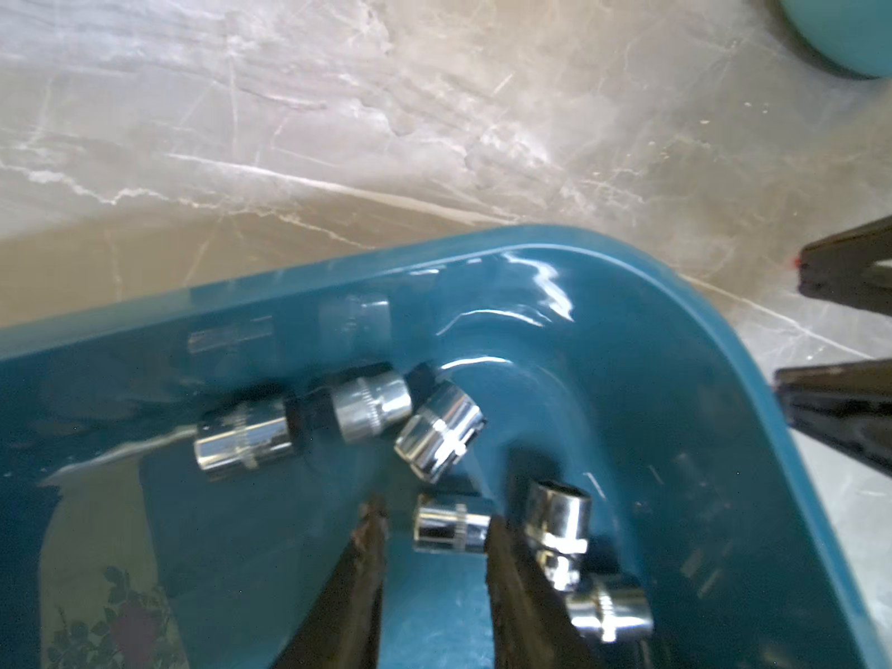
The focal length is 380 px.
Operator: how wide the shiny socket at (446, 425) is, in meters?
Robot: 0.027 m.
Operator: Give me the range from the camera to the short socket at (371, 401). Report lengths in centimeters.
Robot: 11.4 cm.
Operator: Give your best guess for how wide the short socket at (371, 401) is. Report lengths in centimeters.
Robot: 2.3 cm.
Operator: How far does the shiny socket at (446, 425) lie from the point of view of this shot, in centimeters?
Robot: 11.5 cm.
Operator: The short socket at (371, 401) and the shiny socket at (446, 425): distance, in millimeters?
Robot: 24 mm.
